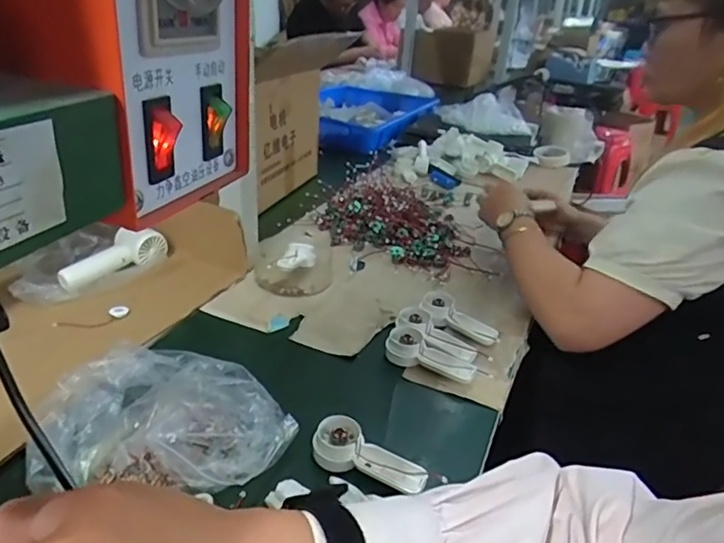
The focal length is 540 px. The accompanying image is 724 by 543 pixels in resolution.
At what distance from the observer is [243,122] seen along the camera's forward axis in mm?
253

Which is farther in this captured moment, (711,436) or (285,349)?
(711,436)

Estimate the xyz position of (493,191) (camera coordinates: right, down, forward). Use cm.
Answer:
(22.9, -13.9, 94.6)

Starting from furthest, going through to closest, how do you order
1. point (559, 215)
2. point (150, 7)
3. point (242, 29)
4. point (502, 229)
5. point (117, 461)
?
point (559, 215) → point (502, 229) → point (117, 461) → point (242, 29) → point (150, 7)

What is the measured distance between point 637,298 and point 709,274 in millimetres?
81

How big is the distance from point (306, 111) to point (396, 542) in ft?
3.157

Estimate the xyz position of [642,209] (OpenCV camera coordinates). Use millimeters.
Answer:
(344, -76, 668)

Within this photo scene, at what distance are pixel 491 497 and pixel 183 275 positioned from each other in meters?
0.597

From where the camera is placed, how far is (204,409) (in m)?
0.528

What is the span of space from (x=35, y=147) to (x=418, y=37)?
2.593m

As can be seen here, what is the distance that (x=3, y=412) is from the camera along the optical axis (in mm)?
609

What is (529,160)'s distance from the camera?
1.366 metres

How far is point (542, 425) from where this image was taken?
79.7cm

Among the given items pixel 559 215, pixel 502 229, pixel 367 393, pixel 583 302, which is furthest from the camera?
pixel 559 215

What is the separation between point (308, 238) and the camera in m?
0.923

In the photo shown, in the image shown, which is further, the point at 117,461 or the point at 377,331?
the point at 377,331

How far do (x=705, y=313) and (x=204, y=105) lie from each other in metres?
0.668

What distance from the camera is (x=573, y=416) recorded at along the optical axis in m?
0.782

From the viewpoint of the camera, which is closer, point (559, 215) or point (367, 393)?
point (367, 393)

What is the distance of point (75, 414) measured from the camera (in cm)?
50.7

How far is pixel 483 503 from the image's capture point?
0.305 m

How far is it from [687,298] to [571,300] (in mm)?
130

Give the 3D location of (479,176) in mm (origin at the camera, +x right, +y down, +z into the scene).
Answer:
(289, -234, 1339)
